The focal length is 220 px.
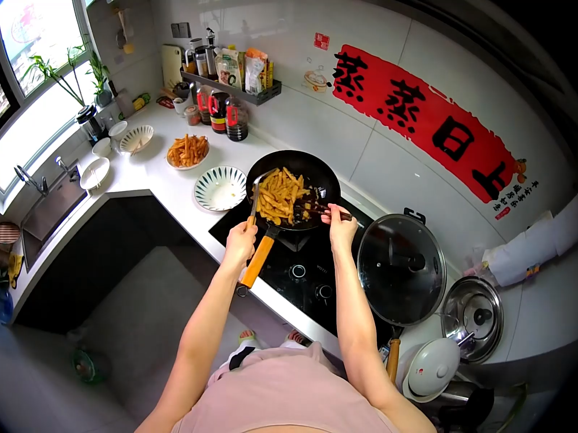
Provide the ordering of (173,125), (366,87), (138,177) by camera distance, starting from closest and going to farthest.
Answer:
1. (366,87)
2. (138,177)
3. (173,125)

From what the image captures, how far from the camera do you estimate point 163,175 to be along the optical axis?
2.828ft

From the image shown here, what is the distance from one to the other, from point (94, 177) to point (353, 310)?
47.30 inches

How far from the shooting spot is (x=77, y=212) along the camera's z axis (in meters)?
0.730

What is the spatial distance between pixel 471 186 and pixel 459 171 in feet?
0.224

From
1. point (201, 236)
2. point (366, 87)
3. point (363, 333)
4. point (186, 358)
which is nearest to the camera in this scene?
point (186, 358)

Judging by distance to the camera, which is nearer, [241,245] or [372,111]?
[241,245]

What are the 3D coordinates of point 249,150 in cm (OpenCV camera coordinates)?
(-17.3, -29.8, 95.5)

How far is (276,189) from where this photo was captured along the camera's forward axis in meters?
0.711

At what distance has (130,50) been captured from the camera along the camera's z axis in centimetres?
73.6

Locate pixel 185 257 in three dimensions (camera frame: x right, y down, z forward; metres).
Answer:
(-0.732, 0.300, 1.446)

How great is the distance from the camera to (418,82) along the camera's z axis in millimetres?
430

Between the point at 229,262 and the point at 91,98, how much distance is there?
52.52 inches

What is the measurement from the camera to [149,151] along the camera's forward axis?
2.917 feet

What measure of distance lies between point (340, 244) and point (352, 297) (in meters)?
0.126

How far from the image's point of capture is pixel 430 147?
1.757ft

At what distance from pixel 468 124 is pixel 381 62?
0.931 feet

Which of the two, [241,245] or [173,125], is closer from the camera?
[241,245]

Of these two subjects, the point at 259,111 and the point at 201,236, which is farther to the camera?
the point at 259,111

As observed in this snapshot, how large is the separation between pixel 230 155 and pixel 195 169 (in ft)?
0.541

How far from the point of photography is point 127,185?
32.41 inches

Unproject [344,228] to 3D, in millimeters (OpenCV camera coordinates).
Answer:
(130, 27, 506)

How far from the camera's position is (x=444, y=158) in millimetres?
523
